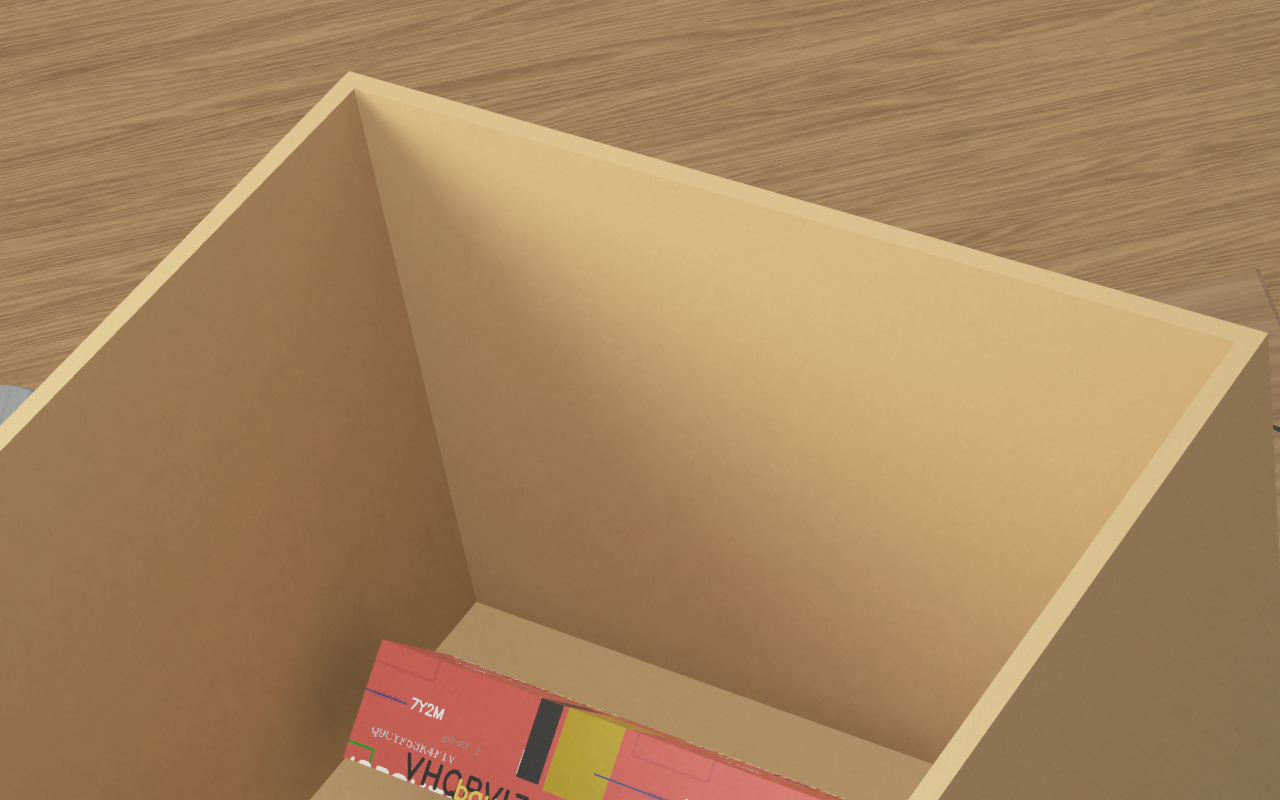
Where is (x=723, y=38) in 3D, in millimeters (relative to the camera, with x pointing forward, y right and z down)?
(2923, 61, -262)

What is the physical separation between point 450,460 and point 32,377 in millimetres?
1500

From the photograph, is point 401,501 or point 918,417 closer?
point 918,417

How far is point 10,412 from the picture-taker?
1.24 metres

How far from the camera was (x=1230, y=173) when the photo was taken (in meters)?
2.73

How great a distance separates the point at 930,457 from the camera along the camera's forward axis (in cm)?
116.0

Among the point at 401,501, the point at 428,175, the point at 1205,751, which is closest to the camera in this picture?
the point at 1205,751

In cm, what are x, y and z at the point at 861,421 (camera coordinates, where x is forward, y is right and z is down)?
(116.6, 6.4, 0.6)

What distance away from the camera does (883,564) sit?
1205 mm

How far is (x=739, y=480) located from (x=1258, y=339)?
210 millimetres

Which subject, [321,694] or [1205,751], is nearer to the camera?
[1205,751]

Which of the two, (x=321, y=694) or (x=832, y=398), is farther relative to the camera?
(x=321, y=694)

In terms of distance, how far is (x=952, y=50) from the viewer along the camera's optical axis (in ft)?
9.43

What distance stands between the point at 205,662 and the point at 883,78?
1.71 m

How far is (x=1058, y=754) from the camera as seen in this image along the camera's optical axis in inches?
39.94

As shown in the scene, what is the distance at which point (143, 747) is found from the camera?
1195 mm

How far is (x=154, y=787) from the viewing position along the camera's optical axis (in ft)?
3.96

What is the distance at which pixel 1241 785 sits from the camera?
1.14m

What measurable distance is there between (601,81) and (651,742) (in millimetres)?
1736

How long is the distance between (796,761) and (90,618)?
240 mm

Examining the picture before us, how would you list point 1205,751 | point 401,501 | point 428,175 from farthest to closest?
point 401,501, point 428,175, point 1205,751

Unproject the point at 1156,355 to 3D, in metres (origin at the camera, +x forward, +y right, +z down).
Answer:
(1.080, 0.138, -0.012)

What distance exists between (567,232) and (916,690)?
0.18m
